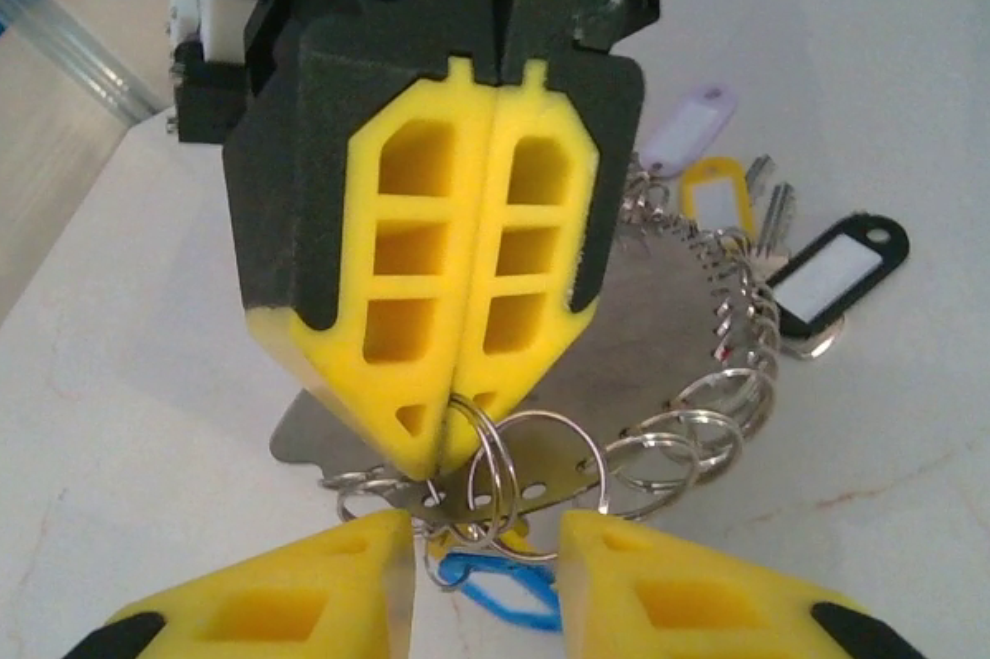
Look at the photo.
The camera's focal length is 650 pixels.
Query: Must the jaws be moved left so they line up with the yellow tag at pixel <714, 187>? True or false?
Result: false
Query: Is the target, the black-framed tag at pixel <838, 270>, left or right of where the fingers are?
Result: right
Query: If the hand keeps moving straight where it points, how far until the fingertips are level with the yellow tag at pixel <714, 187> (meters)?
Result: 0.158
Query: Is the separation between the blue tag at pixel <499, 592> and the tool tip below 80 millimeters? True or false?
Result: false
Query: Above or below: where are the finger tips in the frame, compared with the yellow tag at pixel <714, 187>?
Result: below
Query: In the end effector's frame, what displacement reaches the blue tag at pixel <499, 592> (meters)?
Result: right: 0.005; down: 0.086; forward: 0.064
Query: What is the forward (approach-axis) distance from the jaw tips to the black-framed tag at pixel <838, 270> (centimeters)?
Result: 10.6
